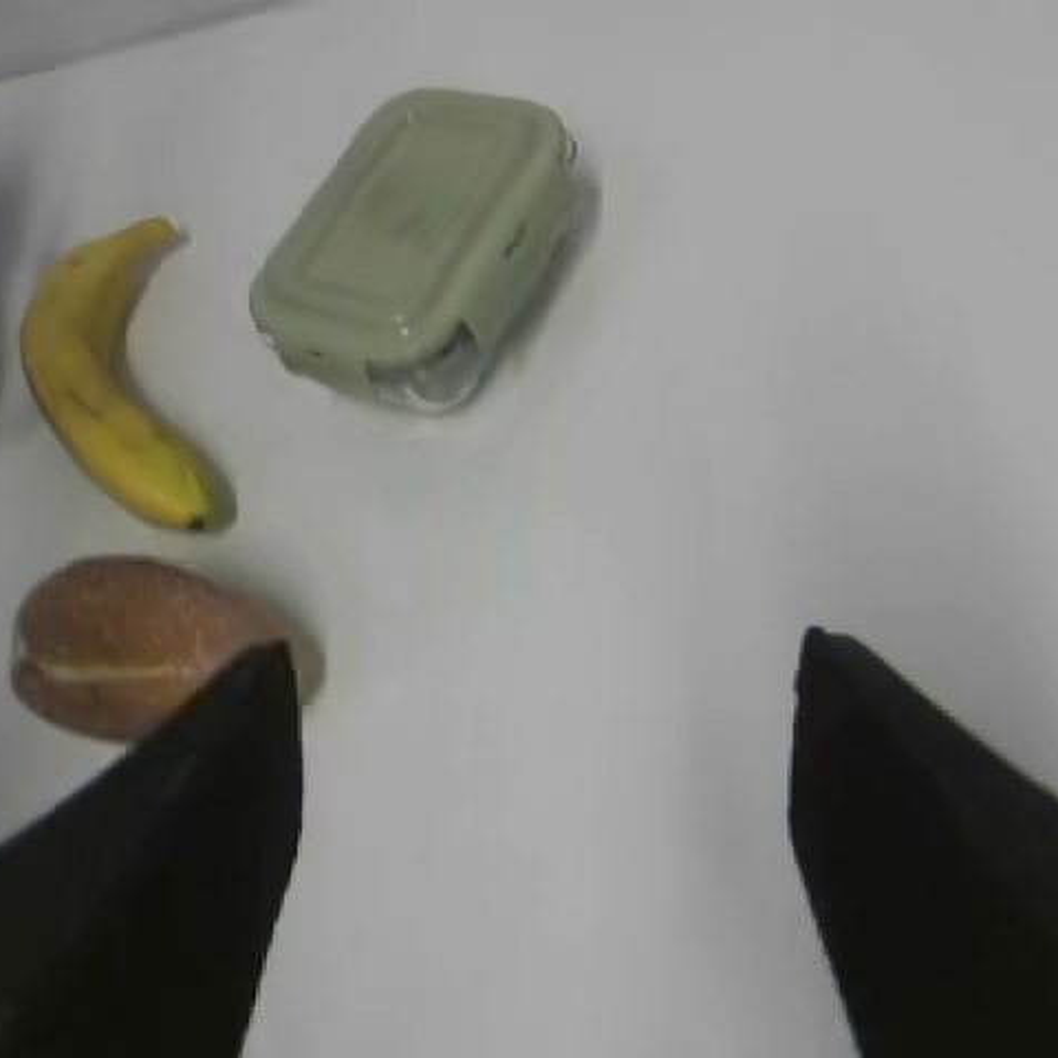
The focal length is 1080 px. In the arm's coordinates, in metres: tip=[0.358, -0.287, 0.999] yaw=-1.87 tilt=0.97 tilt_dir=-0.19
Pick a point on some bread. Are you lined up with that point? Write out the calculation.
Bread: at (120, 642)
Where the gripper would land if it went straight down: (656, 972)
Error right in the picture ≈ -0.174 m
Error up in the picture ≈ 0.105 m
Picture right, in the arm's axes = (cos(yaw), sin(yaw)) = (cos(-1.87), sin(-1.87)) = (-0.295, -0.956)
Picture up, in the arm's axes = (-sin(yaw), cos(yaw)) = (0.956, -0.295)
Move = error right * picture right + error up * picture up = -0.174 * (-0.295, -0.956) + 0.105 * (0.956, -0.295) = (0.152, 0.135) m
New position = tip + move = (0.358, -0.287) + (0.152, 0.135) = (0.510, -0.152) m
Distance to move = sqrt(0.152^2 + 0.135^2) = 0.203 m
Lined up (within 0.02 m)? 0.203 >= 0.02, so no
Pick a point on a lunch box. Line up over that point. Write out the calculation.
Lunch box: at (417, 232)
Where the gripper would land if it went straight down: (656, 972)
Error right in the picture ≈ -0.078 m
Error up in the picture ≈ 0.272 m
Picture right, in the arm's axes = (cos(yaw), sin(yaw)) = (cos(-1.87), sin(-1.87)) = (-0.295, -0.956)
Picture up, in the arm's axes = (-sin(yaw), cos(yaw)) = (0.956, -0.295)
Move = error right * picture right + error up * picture up = -0.078 * (-0.295, -0.956) + 0.272 * (0.956, -0.295) = (0.283, -0.006) m
New position = tip + move = (0.358, -0.287) + (0.283, -0.006) = (0.641, -0.293) m
Distance to move = sqrt(0.283^2 + (-0.006)^2) = 0.283 m
Lined up to begin with (within 0.02 m)? 0.283 >= 0.02, so no
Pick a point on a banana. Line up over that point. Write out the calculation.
Banana: at (98, 397)
Where the gripper would land if it went straight down: (656, 972)
Error right in the picture ≈ -0.228 m
Error up in the picture ≈ 0.237 m
Picture right, in the arm's axes = (cos(yaw), sin(yaw)) = (cos(-1.87), sin(-1.87)) = (-0.295, -0.956)
Picture up, in the arm's axes = (-sin(yaw), cos(yaw)) = (0.956, -0.295)
Move = error right * picture right + error up * picture up = -0.228 * (-0.295, -0.956) + 0.237 * (0.956, -0.295) = (0.294, 0.148) m
New position = tip + move = (0.358, -0.287) + (0.294, 0.148) = (0.652, -0.139) m
Distance to move = sqrt(0.294^2 + 0.148^2) = 0.329 m
Lined up to begin with (within 0.02 m)? 0.329 >= 0.02, so no
